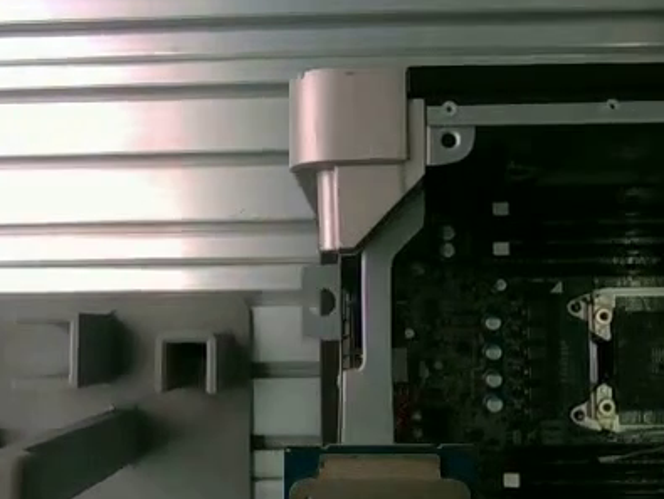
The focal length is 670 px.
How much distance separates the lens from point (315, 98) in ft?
0.683

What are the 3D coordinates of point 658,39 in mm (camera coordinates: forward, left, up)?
(379, -186, 120)

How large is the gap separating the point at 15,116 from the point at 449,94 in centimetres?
29.0

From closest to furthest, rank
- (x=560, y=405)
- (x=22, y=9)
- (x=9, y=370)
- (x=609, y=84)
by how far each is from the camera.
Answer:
(x=609, y=84) < (x=560, y=405) < (x=9, y=370) < (x=22, y=9)

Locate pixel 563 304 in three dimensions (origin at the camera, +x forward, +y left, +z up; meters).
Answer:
(0.343, -0.120, -0.029)

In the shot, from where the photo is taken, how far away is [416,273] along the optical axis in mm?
348

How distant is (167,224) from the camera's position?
0.381m

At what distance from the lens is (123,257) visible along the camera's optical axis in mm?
380

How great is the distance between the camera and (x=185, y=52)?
0.391 metres

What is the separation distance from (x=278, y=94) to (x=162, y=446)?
0.679 ft

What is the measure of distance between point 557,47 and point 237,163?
0.193 metres

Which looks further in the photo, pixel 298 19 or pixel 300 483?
pixel 298 19

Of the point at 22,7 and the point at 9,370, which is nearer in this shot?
the point at 9,370

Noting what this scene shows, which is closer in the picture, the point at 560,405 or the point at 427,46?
the point at 560,405

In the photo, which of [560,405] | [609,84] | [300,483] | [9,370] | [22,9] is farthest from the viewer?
[22,9]

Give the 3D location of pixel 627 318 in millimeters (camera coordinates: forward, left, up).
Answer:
(339, -152, -35)

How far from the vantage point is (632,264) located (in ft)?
1.125

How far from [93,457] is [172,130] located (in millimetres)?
184

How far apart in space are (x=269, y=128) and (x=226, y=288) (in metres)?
0.094

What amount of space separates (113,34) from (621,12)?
29.3 centimetres

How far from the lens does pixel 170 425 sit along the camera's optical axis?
1.190 feet

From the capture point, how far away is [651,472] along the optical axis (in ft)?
1.087

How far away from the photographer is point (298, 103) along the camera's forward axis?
21.2 cm
